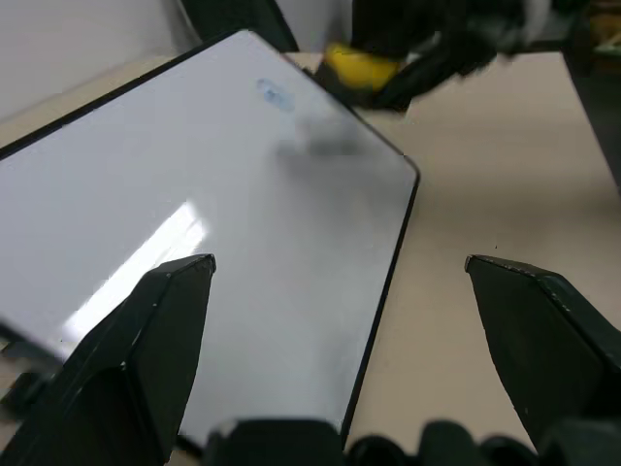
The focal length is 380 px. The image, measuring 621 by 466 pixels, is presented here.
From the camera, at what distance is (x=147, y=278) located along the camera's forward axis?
2.97 inches

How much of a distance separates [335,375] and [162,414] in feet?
0.507

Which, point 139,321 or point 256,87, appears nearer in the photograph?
point 139,321

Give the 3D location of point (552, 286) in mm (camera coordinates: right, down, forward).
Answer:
(46, 10, 72)

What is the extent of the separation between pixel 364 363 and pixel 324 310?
0.125 feet

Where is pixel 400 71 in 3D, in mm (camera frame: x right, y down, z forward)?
(54, -100, 232)

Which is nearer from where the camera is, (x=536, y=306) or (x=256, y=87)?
(x=536, y=306)

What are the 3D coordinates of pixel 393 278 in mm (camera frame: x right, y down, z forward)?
(60, 31, 278)

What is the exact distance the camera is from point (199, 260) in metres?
0.094

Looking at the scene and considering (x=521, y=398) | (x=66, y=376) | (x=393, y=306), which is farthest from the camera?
(x=393, y=306)

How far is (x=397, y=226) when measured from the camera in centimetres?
30.0

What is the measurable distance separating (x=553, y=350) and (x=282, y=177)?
0.215 meters

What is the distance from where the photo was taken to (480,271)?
0.099m

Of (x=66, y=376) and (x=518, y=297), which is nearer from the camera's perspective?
(x=66, y=376)

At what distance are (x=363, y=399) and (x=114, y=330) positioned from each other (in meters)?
0.184

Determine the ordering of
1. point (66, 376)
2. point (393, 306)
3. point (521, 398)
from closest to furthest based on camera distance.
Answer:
1. point (66, 376)
2. point (521, 398)
3. point (393, 306)

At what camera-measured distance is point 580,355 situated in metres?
0.062

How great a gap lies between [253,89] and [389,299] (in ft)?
0.618

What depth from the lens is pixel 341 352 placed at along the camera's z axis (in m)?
0.218

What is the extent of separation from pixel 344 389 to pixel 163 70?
23.3cm

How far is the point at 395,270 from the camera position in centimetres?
28.2

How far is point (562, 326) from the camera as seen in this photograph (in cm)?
6.6

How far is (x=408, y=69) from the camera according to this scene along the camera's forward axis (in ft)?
0.750
